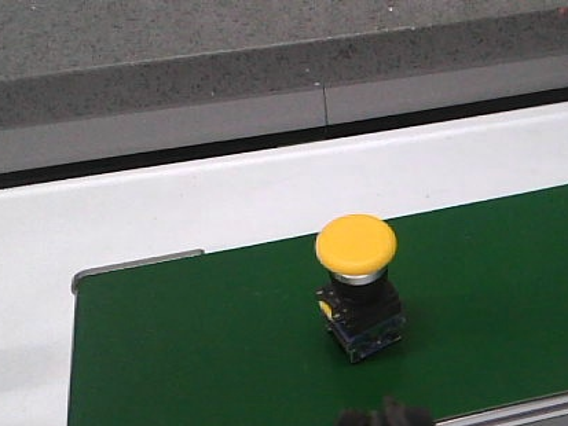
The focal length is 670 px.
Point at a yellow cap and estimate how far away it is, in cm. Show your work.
Location: (356, 243)
Endpoints: (315, 245), (395, 245)
Size in pixels = 395 − 315 = 80 px
Actual size ≈ 3.7 cm
Distance from the camera = focal length × actual size / size in pixels = 670 × 3.7 / 80 = 31.0 cm
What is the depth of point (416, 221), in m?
0.428
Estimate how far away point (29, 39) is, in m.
0.531
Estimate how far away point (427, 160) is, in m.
0.573
